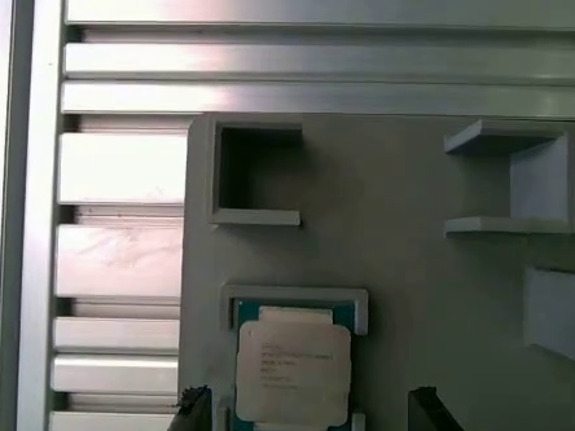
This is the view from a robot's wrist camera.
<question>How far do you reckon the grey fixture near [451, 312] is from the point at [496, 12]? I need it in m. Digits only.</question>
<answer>0.131</answer>
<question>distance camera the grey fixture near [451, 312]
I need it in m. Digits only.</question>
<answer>0.213</answer>
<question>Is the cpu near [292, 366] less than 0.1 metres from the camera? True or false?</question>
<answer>false</answer>
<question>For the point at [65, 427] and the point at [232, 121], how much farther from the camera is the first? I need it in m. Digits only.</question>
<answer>0.040</answer>
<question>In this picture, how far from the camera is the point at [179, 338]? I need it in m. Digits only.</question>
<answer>0.212</answer>
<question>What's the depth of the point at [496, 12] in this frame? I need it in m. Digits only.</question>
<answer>0.223</answer>
